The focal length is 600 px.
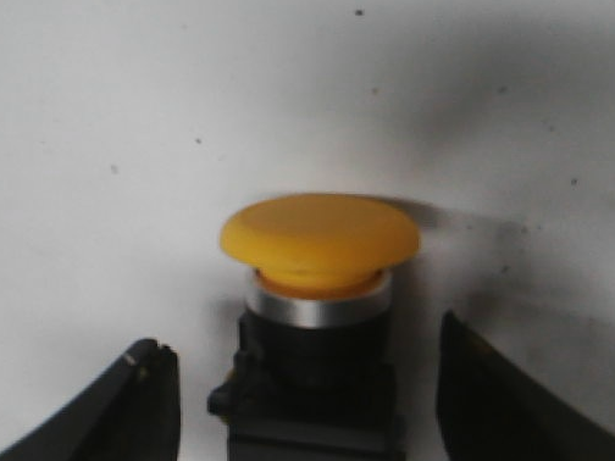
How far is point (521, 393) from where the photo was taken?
0.293 ft

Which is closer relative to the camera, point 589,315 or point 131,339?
point 589,315

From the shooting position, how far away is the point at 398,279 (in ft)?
0.460

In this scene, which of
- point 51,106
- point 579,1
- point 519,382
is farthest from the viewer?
point 51,106

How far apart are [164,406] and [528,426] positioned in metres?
0.063

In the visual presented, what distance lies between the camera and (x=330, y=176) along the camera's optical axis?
138 mm

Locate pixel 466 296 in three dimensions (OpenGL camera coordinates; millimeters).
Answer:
(36, -15, -138)

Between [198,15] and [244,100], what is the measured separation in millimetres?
21

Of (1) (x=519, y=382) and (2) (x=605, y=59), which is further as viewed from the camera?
(2) (x=605, y=59)

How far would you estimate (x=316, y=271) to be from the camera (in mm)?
109

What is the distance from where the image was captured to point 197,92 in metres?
0.138

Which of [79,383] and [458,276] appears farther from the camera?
[79,383]

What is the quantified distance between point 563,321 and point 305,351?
6.0 cm

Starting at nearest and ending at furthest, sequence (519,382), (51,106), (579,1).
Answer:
(519,382), (579,1), (51,106)

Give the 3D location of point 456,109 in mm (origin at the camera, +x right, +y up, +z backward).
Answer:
(32, 26, -129)

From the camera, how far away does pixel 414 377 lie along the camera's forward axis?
145mm

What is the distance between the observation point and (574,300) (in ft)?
0.439

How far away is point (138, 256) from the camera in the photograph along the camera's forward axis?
0.150 m

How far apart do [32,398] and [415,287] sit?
0.360ft

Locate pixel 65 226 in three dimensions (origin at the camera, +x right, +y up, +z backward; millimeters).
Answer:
(-62, 1, -152)

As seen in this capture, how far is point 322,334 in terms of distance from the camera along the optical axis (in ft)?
0.373

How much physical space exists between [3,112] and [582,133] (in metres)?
0.135

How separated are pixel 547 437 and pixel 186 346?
0.097 meters
